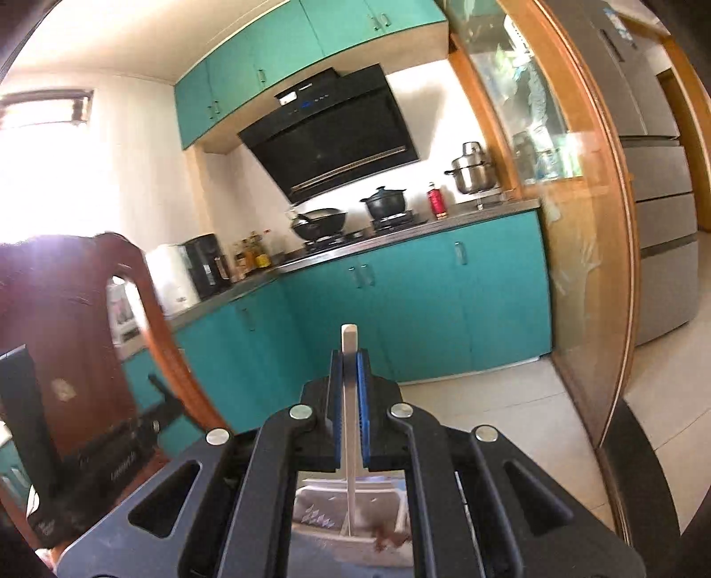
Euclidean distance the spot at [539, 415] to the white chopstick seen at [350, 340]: 1134 millimeters
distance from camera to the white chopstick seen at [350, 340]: 126 millimeters
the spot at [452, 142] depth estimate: 1385 millimeters
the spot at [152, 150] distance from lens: 1175 millimeters
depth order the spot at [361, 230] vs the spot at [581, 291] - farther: the spot at [361, 230]
